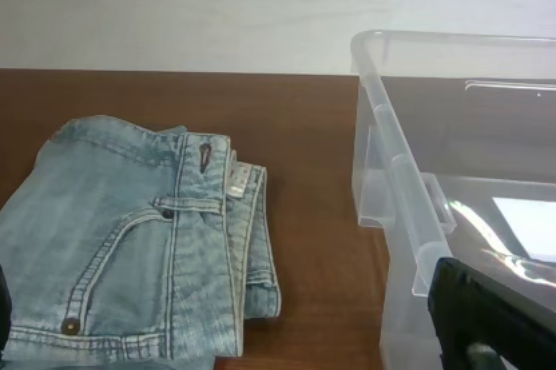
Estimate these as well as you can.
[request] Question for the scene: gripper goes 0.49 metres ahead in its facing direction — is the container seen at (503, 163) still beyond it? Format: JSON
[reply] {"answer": false}
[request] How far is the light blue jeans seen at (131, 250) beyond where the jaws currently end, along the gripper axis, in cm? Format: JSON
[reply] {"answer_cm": 15.4}
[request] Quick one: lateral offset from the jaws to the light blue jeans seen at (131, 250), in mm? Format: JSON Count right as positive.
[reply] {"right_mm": -61}
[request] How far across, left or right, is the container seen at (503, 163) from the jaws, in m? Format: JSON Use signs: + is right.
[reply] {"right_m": 0.252}
